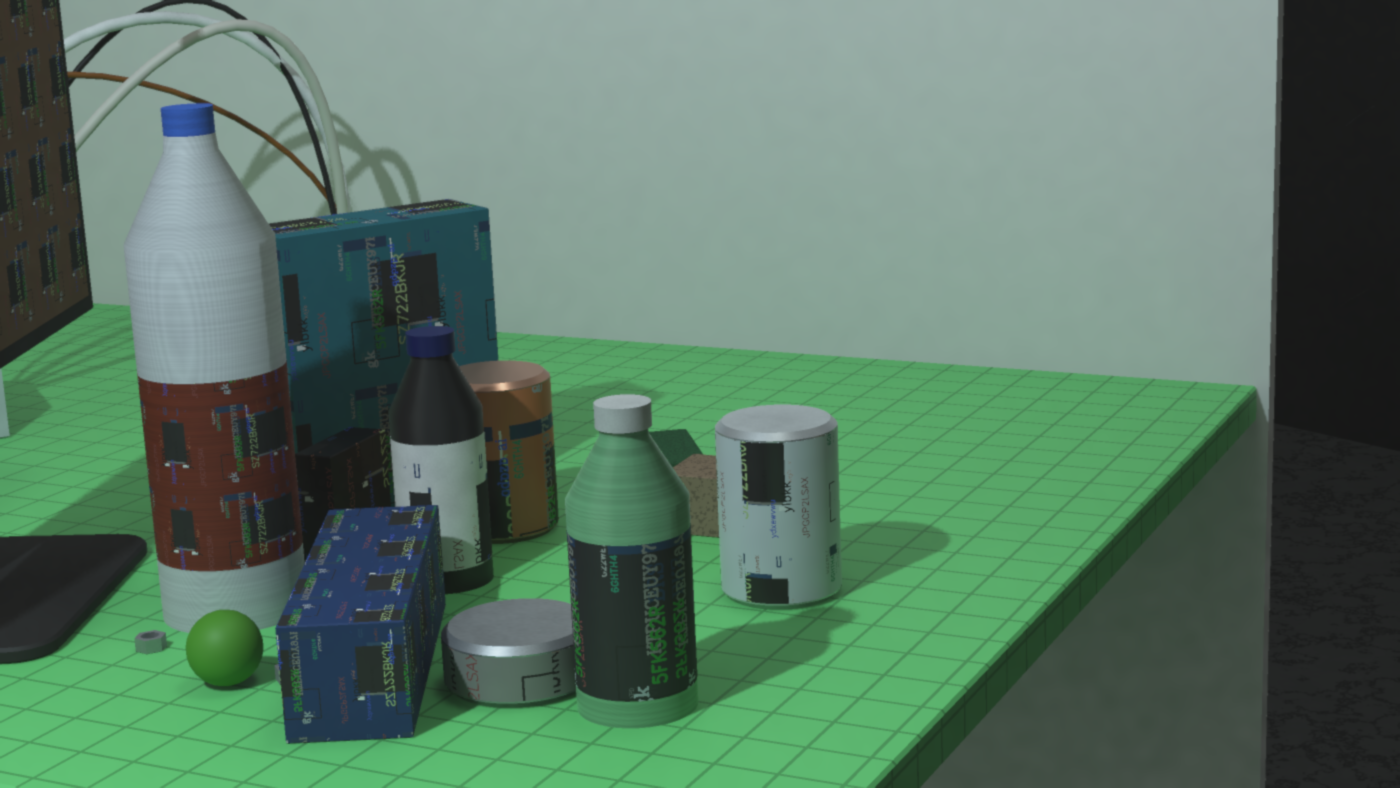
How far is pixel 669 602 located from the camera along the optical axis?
1.15 metres

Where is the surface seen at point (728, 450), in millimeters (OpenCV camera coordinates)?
(17, 34, 1309)

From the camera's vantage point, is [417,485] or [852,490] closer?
[417,485]

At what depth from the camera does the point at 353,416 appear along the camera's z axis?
4.990ft

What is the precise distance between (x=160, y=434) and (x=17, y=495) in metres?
0.38

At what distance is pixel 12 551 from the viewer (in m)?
1.46

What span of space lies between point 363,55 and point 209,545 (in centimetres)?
89.6

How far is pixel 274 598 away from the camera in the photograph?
132.8cm

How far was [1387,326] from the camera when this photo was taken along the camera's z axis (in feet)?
15.54

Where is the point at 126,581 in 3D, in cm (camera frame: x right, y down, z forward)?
(-37.1, 12.1, 142.5)

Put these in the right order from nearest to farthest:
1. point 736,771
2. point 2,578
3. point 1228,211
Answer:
point 736,771
point 2,578
point 1228,211

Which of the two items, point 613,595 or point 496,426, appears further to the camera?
point 496,426

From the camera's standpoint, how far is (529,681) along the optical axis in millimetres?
1182

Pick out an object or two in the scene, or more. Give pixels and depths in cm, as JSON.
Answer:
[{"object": "box", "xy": [341, 477], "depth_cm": 142.4}, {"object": "can", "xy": [778, 506], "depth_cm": 130.2}]

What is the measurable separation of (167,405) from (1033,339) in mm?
831

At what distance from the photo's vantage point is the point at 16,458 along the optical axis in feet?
5.68

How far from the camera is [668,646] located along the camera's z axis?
1150 mm

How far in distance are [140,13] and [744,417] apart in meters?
0.79
